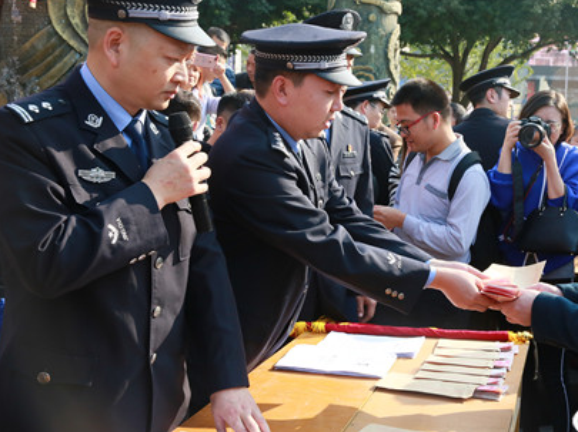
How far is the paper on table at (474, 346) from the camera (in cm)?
269.3
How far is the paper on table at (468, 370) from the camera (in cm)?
241.9
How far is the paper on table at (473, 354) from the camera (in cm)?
259.0
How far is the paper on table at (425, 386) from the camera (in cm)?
228.1
